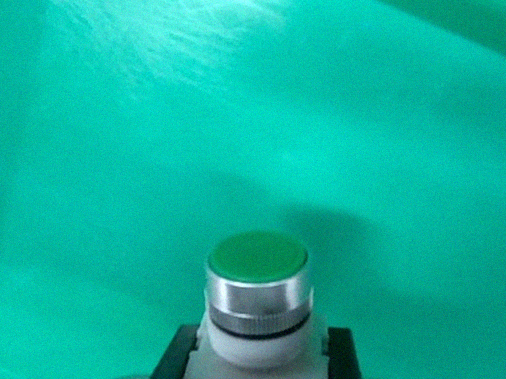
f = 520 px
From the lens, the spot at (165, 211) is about 7 in away.
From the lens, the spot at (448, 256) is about 6 in away.
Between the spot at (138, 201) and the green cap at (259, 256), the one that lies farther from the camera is the spot at (138, 201).
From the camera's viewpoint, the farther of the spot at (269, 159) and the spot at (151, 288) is the spot at (151, 288).
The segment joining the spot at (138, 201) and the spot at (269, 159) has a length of 2 in.
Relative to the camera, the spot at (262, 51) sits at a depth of 6 in.
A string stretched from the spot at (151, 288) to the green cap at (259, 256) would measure 3 in.
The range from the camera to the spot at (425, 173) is 6 in.
